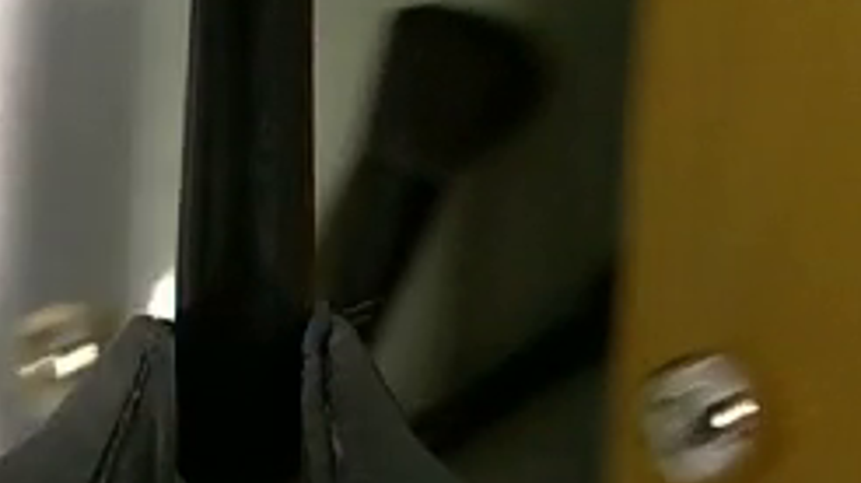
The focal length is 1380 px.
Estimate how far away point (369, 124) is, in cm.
30.9
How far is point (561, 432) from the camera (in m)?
0.332
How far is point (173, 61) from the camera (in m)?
0.337
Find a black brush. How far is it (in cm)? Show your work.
Pixel: (460, 71)
Opposite edges: (393, 298), (480, 14)
Apparent size = sqrt((480 - 393)^2 + (298 - 14)^2) = 297 px
Actual size: about 6.9 cm
Depth = focal length * actual size / apparent size = 1380 * 6.9 / 297 = 32.1 cm
